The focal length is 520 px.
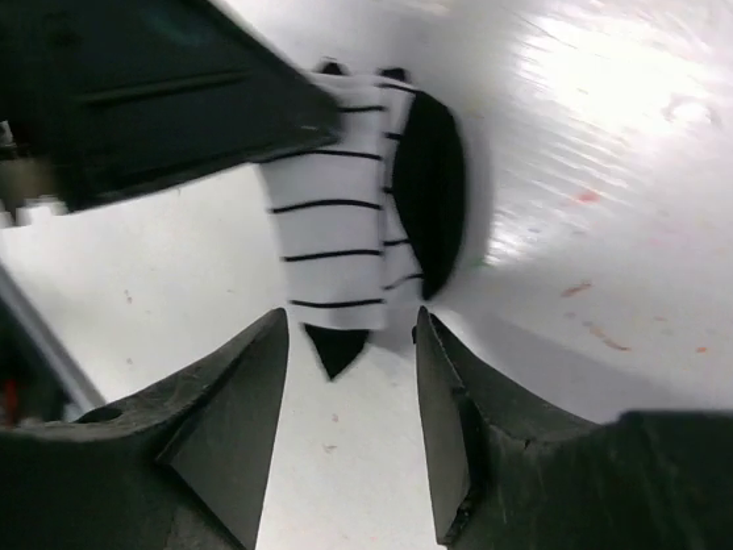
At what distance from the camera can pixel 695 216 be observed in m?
0.134

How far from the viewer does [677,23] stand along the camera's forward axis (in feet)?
0.429

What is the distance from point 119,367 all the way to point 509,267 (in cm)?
26.5

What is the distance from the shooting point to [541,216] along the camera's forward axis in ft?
0.519

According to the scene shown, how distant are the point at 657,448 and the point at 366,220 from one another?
5.50 inches

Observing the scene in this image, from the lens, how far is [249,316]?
0.807ft

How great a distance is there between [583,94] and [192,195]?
0.189 meters

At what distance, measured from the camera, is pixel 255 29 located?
22.1cm

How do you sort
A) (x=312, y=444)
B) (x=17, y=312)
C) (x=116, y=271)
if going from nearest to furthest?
(x=312, y=444) → (x=116, y=271) → (x=17, y=312)

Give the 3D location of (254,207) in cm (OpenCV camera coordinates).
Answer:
(-5.1, -3.1, 23.5)

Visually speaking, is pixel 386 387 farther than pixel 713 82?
Yes

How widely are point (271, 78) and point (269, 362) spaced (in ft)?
0.265

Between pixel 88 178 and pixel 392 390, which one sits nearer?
pixel 88 178

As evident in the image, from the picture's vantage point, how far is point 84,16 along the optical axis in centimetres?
11.5

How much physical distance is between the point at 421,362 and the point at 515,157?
71mm

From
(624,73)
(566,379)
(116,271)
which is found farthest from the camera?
(116,271)

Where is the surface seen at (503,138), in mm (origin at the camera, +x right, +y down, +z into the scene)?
(43, -43, 162)

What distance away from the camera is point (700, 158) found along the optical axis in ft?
0.432

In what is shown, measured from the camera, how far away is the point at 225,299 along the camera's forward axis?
255mm

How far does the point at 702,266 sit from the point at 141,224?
26.9cm

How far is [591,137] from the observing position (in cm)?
14.7

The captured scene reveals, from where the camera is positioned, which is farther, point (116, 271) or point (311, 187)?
point (116, 271)

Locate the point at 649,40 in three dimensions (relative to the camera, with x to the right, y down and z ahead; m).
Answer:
(0.076, -0.063, 0.135)
